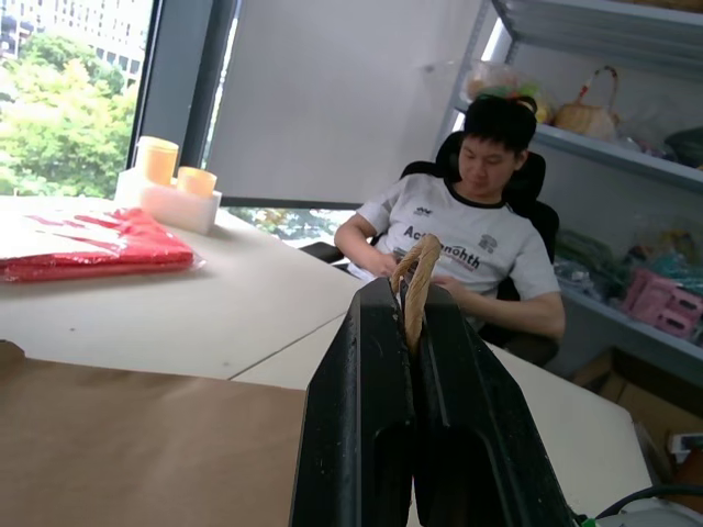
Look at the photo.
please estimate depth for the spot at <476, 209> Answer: The spot at <476, 209> appears at a camera distance of 117.1 cm.
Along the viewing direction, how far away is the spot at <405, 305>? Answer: Along the camera's viewing axis, the spot at <405, 305> is 7.5 cm out.
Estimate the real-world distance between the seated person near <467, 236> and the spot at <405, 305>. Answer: A string stretched from the seated person near <467, 236> to the spot at <405, 305> would measure 111.0 cm.
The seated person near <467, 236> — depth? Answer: The seated person near <467, 236> lies at roughly 114.2 cm from the camera.
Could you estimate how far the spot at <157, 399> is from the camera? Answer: The picture puts the spot at <157, 399> at a depth of 30.7 cm.
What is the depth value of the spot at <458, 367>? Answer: The spot at <458, 367> appears at a camera distance of 6.5 cm.
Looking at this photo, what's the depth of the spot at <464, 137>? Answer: From the viewpoint of this photo, the spot at <464, 137> is 112.3 cm away.
